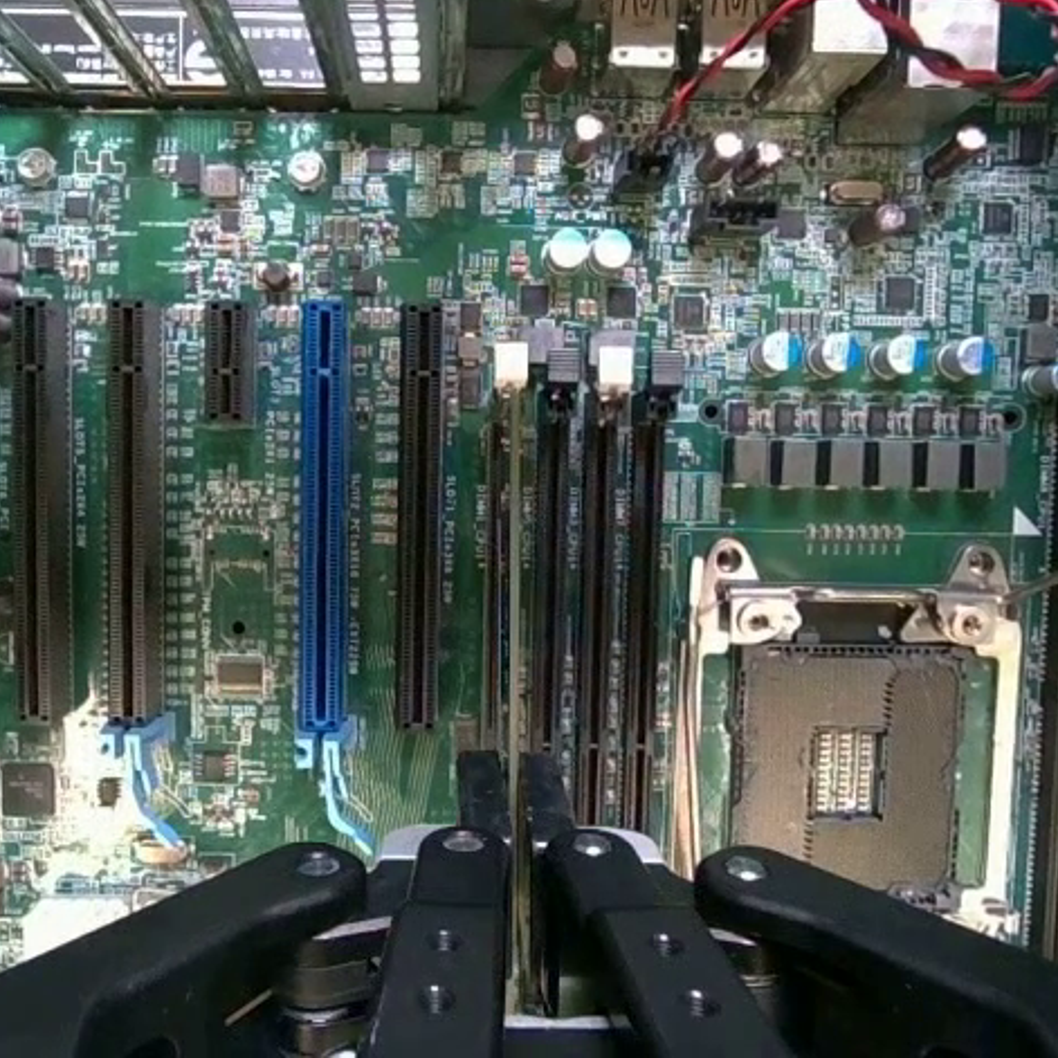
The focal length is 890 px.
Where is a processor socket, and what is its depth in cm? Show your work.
Position in the image: (854, 746)
Edge pixels: (679, 707), (1020, 727)
Span in pixels = √((1020 - 679)² + (727 - 707)²) = 342 px
Actual span ≈ 7.8 cm
Depth = focal length × actual span / span in pixels = 890 × 7.8 / 342 = 20.3 cm
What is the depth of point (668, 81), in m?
0.178
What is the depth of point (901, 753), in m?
0.194
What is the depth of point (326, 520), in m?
0.186
